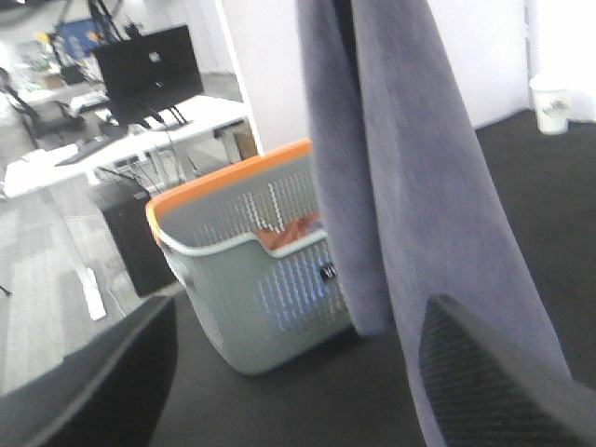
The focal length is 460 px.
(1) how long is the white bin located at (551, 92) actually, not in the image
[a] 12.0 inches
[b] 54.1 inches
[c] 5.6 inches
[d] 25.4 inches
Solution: [c] 5.6 inches
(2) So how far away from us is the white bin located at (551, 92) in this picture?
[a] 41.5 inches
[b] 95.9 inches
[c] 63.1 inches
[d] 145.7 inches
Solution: [a] 41.5 inches
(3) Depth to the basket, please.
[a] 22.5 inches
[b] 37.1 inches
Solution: [a] 22.5 inches
